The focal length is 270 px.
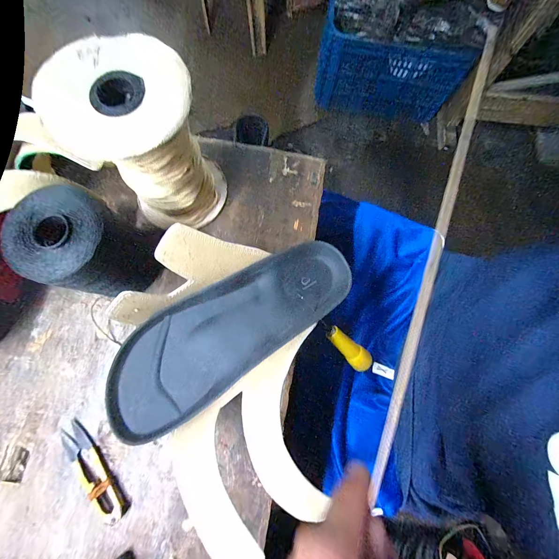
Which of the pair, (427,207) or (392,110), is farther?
(427,207)

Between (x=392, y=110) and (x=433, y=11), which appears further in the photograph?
(x=392, y=110)

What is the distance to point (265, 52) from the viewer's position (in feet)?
3.587

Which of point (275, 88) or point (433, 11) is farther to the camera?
point (275, 88)

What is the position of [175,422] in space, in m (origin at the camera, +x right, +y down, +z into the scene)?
(-0.101, 0.138, 0.257)

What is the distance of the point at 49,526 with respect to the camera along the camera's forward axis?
253 mm

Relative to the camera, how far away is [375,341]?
15.83 inches

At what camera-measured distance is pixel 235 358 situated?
0.887 feet

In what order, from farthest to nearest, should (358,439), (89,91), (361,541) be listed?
(358,439) > (89,91) > (361,541)

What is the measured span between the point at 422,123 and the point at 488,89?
894mm

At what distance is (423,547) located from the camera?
603 millimetres

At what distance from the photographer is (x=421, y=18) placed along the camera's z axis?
2.644 ft

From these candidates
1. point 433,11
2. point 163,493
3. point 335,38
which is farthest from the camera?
point 335,38

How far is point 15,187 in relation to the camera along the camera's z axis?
0.230m

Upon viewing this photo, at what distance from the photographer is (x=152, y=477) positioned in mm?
264

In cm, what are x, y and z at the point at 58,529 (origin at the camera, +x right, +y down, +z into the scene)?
(-21.0, 23.8, 25.4)

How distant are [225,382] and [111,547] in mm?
185

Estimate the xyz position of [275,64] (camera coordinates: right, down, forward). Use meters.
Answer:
(-0.017, -0.893, 1.110)

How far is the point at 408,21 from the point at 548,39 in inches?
30.53

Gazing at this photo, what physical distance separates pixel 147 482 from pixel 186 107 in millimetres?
336

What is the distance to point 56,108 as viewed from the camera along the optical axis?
180mm

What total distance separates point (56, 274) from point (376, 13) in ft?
3.678

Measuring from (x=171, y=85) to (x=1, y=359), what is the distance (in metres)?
0.325
